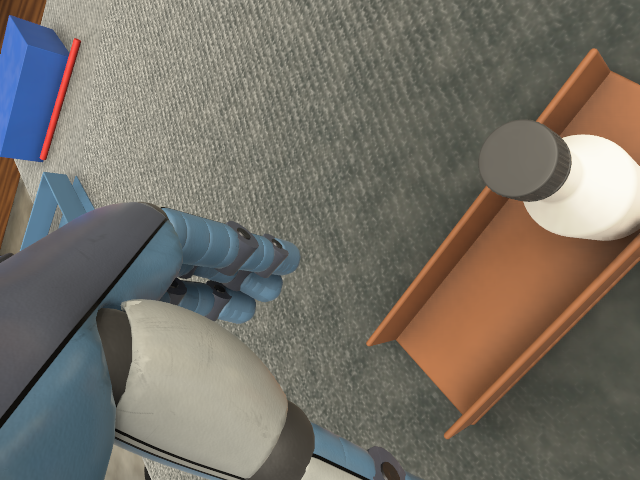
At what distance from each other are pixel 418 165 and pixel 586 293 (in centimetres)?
21.8

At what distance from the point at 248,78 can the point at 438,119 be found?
328 millimetres

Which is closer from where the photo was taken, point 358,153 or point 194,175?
point 358,153

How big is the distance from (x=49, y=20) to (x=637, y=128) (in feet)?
4.58

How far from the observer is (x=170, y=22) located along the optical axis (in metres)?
0.83

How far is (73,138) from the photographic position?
1111 millimetres

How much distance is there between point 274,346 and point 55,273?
1.907ft

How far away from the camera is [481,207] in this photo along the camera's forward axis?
402mm

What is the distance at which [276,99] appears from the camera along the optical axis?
25.49 inches

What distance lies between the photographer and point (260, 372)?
3.45 inches

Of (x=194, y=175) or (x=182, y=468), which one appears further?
(x=194, y=175)

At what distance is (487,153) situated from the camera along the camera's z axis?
22.0 centimetres

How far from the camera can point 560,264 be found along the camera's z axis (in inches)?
15.71

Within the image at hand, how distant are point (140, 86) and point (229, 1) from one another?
11.21 inches

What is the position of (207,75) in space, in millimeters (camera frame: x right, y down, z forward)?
(-184, -269, 757)

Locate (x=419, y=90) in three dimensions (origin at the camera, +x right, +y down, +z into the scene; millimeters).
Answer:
(107, -161, 500)

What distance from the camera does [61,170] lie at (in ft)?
3.79

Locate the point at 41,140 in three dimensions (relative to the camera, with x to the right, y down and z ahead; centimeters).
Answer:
(-72.3, -25.8, 120.1)

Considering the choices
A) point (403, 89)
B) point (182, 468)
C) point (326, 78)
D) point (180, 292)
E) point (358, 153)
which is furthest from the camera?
point (326, 78)

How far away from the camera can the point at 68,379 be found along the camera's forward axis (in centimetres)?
6.2

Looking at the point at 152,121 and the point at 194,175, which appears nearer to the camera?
the point at 194,175

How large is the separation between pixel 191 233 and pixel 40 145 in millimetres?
1307

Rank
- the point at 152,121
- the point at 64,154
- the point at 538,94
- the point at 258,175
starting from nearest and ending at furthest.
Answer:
1. the point at 538,94
2. the point at 258,175
3. the point at 152,121
4. the point at 64,154
